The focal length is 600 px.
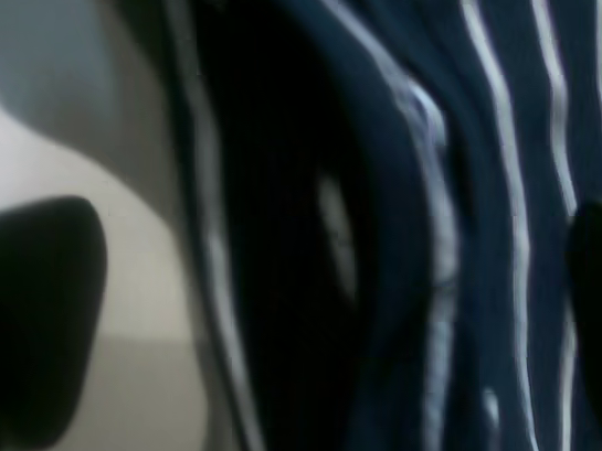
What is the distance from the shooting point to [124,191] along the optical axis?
0.120 metres

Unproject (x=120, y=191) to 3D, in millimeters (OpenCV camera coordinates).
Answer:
(-34, -6, 120)

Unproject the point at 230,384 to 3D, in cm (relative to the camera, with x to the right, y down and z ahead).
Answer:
(-1.3, 3.0, 11.4)

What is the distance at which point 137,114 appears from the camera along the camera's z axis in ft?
0.401

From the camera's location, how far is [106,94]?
12.0 cm

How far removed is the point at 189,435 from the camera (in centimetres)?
12.3

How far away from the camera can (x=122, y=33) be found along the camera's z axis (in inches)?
4.84

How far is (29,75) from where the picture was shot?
0.113 meters

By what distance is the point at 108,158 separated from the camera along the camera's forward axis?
0.391ft

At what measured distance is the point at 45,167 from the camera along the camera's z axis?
11.3cm

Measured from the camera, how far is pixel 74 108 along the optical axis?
4.59 inches

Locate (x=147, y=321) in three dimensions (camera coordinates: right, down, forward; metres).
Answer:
(-0.030, 0.019, 0.119)
